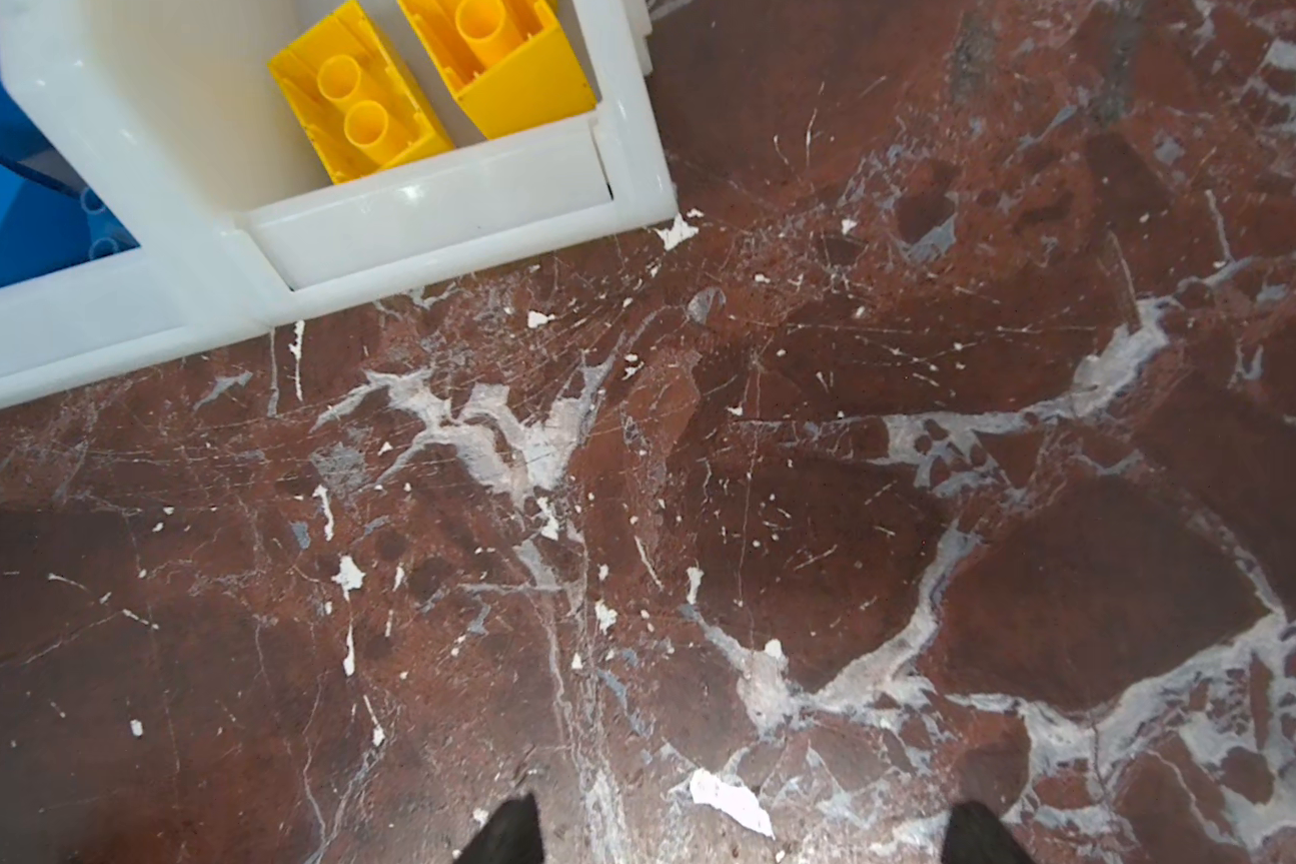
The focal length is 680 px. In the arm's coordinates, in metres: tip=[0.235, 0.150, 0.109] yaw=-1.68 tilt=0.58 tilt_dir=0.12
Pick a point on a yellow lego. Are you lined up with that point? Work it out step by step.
Yellow lego: pixel (360, 105)
Going straight down, the gripper lands at: (779, 665)
Gap right in the picture ≈ -0.116 m
Gap up in the picture ≈ 0.149 m
Picture right, in the arm's axes = (cos(yaw), sin(yaw)) = (cos(-1.68), sin(-1.68)) = (-0.109, -0.994)
Picture up, in the arm's axes = (-sin(yaw), cos(yaw)) = (0.994, -0.109)
Move = gap right * picture right + gap up * picture up = -0.116 * (-0.109, -0.994) + 0.149 * (0.994, -0.109) = (0.161, 0.099) m
New position = tip + move = (0.235, 0.150) + (0.161, 0.099) = (0.396, 0.249) m
Length of the move = sqrt(0.161^2 + 0.099^2) = 0.189 m
Lined up (within 0.02 m)? 0.189 >= 0.02, so no
